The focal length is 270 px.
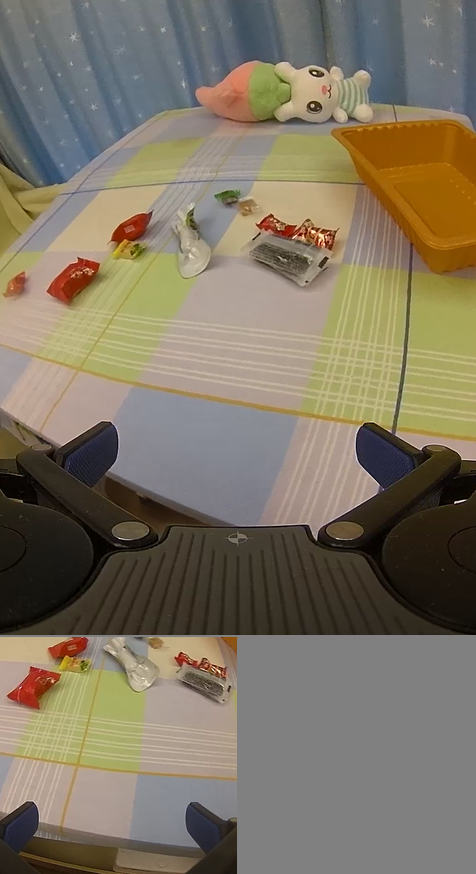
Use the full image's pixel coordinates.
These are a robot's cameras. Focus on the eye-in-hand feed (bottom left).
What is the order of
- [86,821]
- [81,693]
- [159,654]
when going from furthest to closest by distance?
[159,654] > [81,693] > [86,821]

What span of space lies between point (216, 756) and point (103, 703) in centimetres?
16.9

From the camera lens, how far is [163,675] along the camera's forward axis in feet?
1.376

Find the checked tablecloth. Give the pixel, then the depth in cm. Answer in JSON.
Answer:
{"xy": [112, 735], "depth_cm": 34.3}

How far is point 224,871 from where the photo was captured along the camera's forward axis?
67mm

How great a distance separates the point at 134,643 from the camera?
459 millimetres

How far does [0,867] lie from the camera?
0.066m

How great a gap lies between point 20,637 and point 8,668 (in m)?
0.089

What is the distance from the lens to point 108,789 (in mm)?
302

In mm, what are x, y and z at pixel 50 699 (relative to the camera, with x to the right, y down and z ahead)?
(-94, -77, 366)

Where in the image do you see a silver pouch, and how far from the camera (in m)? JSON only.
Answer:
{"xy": [134, 668], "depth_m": 0.395}

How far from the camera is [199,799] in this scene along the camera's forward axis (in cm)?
30.7

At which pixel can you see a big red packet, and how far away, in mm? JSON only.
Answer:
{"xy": [34, 687], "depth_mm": 338}

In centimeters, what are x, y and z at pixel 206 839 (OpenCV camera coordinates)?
(3.9, 3.8, 11.3)

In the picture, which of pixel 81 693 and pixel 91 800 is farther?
pixel 81 693

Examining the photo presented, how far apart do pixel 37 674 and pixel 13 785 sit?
0.515 feet

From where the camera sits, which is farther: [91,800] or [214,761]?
[214,761]

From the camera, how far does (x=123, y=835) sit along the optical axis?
0.275 metres

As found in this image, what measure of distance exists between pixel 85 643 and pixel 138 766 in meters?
0.221

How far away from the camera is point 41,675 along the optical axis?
1.154 feet
